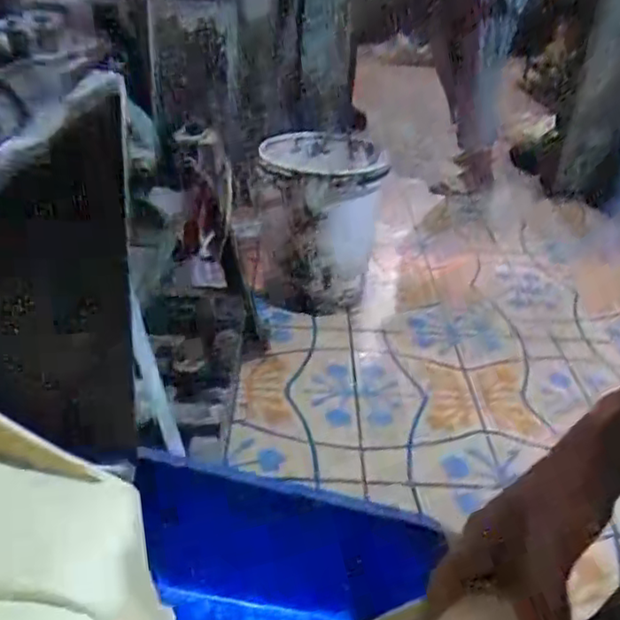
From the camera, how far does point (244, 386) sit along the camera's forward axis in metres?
1.308

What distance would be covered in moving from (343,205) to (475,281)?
0.612 meters

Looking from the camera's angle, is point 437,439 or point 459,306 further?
point 459,306

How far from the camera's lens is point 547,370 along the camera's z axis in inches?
55.77

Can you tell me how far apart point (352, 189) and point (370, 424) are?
541 millimetres

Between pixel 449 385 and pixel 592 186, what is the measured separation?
110.9 cm

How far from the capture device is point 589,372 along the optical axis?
142.0 centimetres

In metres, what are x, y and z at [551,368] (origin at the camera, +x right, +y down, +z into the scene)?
(0.538, 0.129, 1.424)

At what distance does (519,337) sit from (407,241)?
20.83 inches

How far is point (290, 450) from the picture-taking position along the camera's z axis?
117.5 centimetres

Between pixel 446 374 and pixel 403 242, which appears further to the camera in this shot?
pixel 403 242

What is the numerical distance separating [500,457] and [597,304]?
77.1cm

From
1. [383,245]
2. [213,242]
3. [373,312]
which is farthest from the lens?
[383,245]

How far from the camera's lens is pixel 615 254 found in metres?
1.889

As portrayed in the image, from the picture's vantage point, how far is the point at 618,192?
2.042 metres

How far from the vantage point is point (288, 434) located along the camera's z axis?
3.985 feet

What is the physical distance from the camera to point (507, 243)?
2039mm

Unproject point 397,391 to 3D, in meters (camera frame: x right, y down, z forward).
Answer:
(0.182, 0.169, 1.330)

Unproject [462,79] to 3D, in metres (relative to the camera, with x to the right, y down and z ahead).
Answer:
(0.591, -0.892, 2.469)

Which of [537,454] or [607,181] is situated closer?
[537,454]

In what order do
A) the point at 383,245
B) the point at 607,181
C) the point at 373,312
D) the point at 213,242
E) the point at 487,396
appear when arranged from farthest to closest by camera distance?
the point at 607,181, the point at 383,245, the point at 373,312, the point at 487,396, the point at 213,242

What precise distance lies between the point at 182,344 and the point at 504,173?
5.919 ft

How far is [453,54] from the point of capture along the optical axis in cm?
226.7
